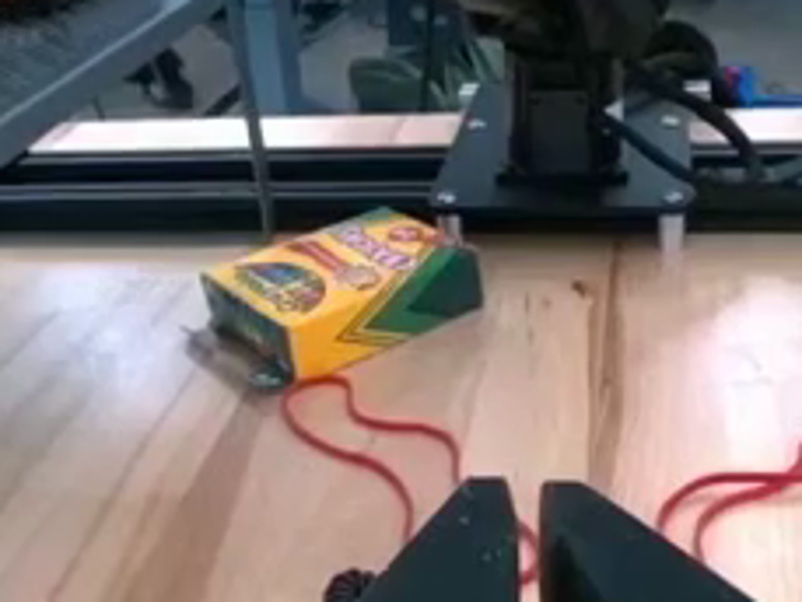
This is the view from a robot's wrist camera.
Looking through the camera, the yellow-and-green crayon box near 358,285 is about 47 cm away.
